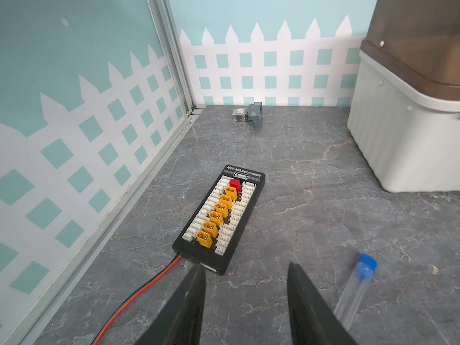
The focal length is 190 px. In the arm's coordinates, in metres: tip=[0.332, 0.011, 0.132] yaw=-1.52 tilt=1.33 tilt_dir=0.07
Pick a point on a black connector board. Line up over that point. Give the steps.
Black connector board: pixel (205, 247)
Where the gripper would land: (255, 337)
Offset right in the image: about -0.054 m
Offset up in the image: about 0.076 m
Image right, in the arm's axes = (cos(yaw), sin(yaw)) = (cos(-1.52), sin(-1.52)) = (0.051, -0.999)
Image up, in the arm's axes = (-sin(yaw), cos(yaw)) = (0.999, 0.051)
Move = offset right * image right + offset up * image up = -0.054 * (0.051, -0.999) + 0.076 * (0.999, 0.051) = (0.073, 0.058) m
Target = tip + move = (0.332, 0.011) + (0.073, 0.058) = (0.405, 0.069) m
Length of the move = sqrt(0.073^2 + 0.058^2) = 0.093 m
Lined up already (within 0.02 m)? 0.093 >= 0.02, so no
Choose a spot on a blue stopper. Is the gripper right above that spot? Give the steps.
Blue stopper: pixel (366, 268)
Where the gripper would land: (255, 337)
Offset right in the image: about 0.116 m
Offset up in the image: about 0.047 m
Image right, in the arm's axes = (cos(yaw), sin(yaw)) = (cos(-1.52), sin(-1.52)) = (0.051, -0.999)
Image up, in the arm's axes = (-sin(yaw), cos(yaw)) = (0.999, 0.051)
Move = offset right * image right + offset up * image up = 0.116 * (0.051, -0.999) + 0.047 * (0.999, 0.051) = (0.053, -0.113) m
Target = tip + move = (0.332, 0.011) + (0.053, -0.113) = (0.385, -0.102) m
Length of the move = sqrt(0.053^2 + (-0.113)^2) = 0.125 m
Lined up (within 0.02 m)? 0.125 >= 0.02, so no
